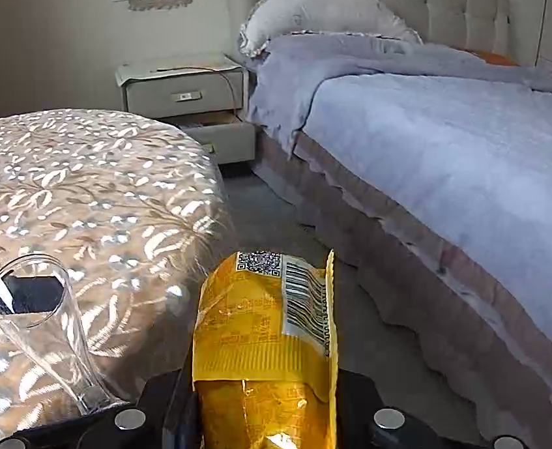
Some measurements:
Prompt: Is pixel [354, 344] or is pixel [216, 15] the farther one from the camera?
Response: As for pixel [354, 344] and pixel [216, 15], the farther away is pixel [216, 15].

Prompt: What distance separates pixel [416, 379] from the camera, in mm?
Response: The distance from the camera to pixel [416, 379] comes out to 826 mm.

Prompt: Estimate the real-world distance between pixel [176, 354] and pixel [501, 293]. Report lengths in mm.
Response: In the real scene, pixel [176, 354] and pixel [501, 293] are separated by 580 mm, point to point.

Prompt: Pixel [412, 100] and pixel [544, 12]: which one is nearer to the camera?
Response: Looking at pixel [412, 100] and pixel [544, 12], the camera sits closer to pixel [412, 100].

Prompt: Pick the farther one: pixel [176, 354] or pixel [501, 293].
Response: As for pixel [176, 354] and pixel [501, 293], the farther away is pixel [501, 293].

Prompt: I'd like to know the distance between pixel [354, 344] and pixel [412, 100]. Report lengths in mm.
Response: The actual distance between pixel [354, 344] and pixel [412, 100] is close to 620 mm.

